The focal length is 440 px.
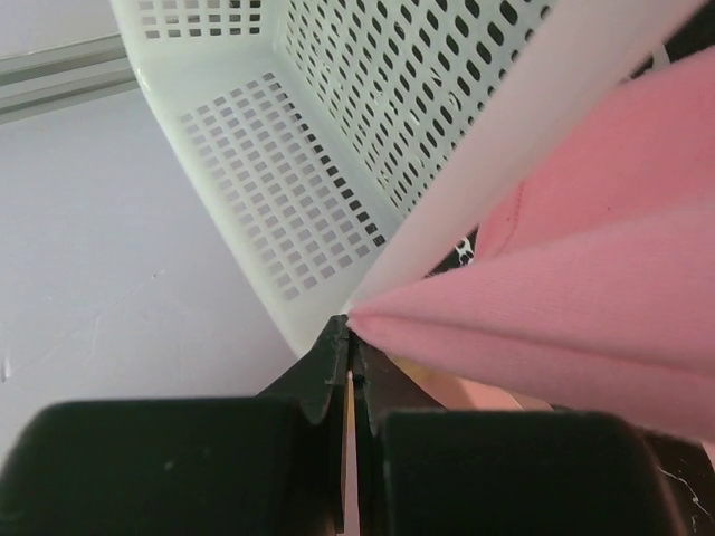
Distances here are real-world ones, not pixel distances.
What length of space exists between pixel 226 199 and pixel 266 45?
124 mm

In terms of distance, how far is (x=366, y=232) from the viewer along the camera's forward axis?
30.4 centimetres

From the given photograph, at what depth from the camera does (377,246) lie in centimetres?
30.2

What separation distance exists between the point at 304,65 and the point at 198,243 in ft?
0.542

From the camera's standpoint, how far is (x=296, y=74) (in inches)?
12.83

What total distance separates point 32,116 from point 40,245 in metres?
0.106

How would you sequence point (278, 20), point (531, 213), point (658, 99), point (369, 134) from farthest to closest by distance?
point (278, 20) → point (369, 134) → point (531, 213) → point (658, 99)

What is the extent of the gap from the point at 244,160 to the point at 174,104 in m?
0.068

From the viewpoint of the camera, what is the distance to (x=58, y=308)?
0.321 meters

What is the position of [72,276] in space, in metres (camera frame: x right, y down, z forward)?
(-0.219, 0.003, 0.329)

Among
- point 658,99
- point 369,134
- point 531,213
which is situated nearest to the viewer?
point 658,99

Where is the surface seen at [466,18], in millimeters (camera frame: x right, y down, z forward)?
(45, -108, 183)

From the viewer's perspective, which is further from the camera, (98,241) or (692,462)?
(98,241)

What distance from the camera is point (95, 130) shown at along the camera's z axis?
1.165 ft

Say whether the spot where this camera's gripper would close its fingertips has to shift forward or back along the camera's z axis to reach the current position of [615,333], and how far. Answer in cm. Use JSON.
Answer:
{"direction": "back", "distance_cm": 5.5}

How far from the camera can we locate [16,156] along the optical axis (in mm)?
333

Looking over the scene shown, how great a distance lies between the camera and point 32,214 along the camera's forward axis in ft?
1.077

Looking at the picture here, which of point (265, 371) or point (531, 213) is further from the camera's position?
point (265, 371)

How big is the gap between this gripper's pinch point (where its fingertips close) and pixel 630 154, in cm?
11.9

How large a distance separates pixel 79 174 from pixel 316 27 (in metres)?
0.222

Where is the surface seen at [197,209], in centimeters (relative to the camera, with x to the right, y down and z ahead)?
(-13.7, -5.3, 36.8)

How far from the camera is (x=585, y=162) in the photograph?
0.169 metres

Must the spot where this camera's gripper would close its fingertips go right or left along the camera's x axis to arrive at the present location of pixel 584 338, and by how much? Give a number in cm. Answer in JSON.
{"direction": "right", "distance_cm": 5.2}

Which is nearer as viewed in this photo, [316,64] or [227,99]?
[316,64]

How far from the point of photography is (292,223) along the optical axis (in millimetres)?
305

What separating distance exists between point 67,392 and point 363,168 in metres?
0.268

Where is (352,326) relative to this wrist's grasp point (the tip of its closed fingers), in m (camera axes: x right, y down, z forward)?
(0.000, -0.003, -0.020)
